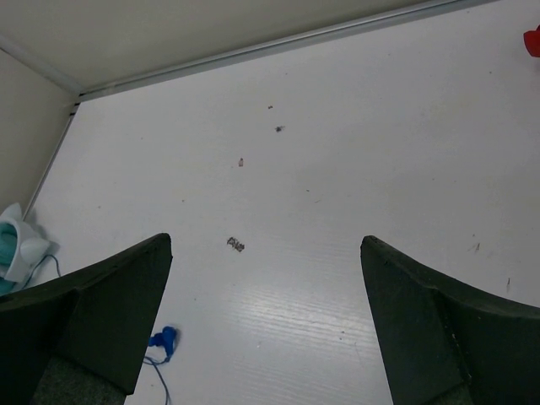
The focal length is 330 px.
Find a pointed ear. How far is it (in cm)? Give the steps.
Pixel: (35, 248)
Edge pixels: (23, 259), (43, 239)
Size in the image = √((43 − 23)² + (259 − 239)²) = 28 px
True size ≈ 4.8 cm
Depth = focal length × true size ÷ size in the image = 330 × 4.8 ÷ 28 = 56.6 cm
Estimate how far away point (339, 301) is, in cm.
33.0
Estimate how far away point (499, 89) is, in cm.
33.9
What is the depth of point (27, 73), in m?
0.76
